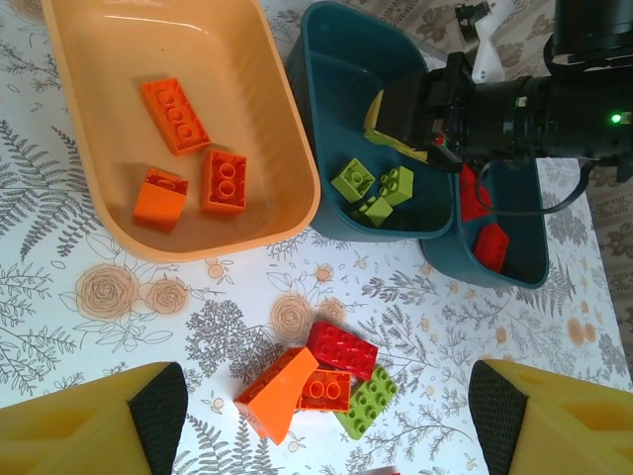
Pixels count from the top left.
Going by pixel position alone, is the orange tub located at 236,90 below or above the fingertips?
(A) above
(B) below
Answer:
A
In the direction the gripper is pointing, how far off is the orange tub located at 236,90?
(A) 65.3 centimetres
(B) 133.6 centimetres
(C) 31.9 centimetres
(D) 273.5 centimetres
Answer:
C
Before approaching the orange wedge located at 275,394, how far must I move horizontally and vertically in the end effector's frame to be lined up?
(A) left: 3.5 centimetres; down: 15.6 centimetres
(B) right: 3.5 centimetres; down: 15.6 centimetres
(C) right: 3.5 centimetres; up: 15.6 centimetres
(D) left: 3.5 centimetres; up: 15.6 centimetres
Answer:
A
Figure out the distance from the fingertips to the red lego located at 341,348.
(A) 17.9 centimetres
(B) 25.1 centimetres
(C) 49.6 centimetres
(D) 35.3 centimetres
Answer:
B
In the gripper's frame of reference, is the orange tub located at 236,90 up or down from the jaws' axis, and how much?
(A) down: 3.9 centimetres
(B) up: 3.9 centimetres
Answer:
B
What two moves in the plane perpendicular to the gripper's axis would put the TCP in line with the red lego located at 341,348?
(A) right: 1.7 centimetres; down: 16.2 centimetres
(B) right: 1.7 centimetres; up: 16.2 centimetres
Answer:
A
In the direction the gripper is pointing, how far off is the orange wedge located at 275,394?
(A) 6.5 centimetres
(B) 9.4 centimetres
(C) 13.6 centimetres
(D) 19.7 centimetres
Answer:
C
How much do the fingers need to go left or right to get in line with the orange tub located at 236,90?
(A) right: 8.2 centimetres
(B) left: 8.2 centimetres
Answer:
B
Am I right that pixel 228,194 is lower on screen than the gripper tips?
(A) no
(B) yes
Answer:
A
